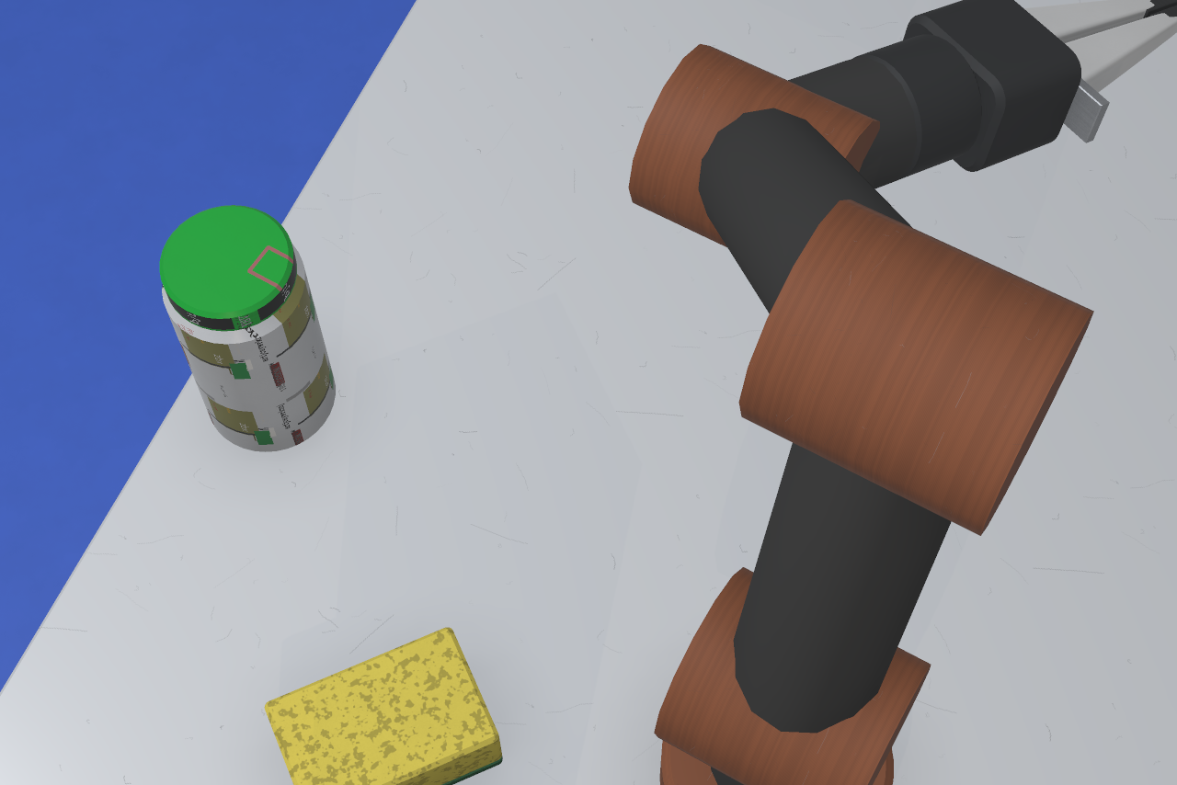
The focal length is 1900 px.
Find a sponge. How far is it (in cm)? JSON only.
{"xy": [389, 721], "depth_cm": 85.4}
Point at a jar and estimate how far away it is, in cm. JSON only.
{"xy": [248, 327], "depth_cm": 85.5}
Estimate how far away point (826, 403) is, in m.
0.59
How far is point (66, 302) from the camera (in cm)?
207.9
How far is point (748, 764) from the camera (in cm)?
75.2
